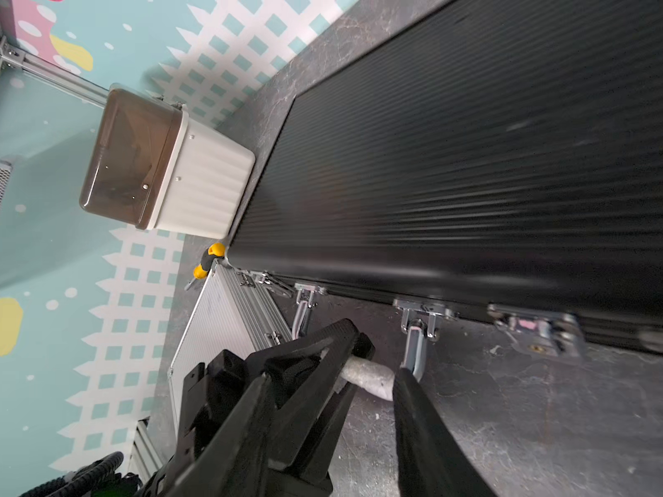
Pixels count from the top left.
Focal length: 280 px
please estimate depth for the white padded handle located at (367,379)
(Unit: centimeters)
15.2 cm.
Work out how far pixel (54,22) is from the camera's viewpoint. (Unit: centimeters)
50.8 cm.
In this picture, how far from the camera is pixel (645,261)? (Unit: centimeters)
8.0 cm.
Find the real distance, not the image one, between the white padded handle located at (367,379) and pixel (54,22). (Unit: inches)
31.4 in.
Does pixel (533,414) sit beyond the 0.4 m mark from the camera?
No.
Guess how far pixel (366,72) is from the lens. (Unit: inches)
8.9 in.
